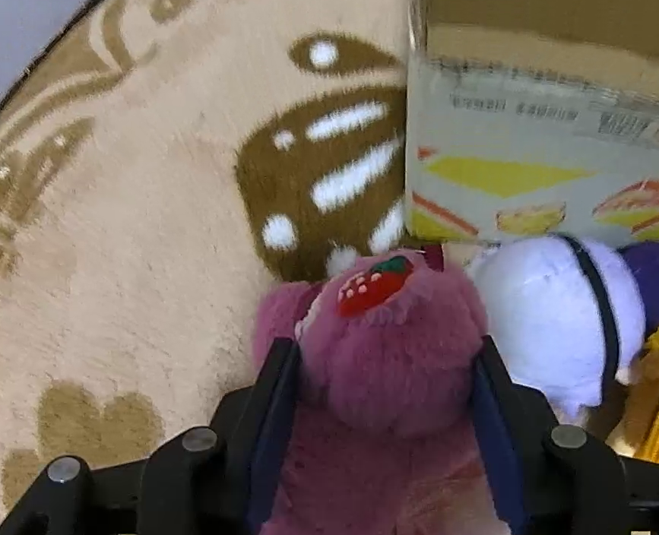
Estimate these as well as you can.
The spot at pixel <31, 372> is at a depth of 200 millimetres.
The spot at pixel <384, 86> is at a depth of 233 millimetres.
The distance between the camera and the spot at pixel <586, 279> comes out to 141 millimetres.
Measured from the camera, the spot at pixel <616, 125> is 105 millimetres away.
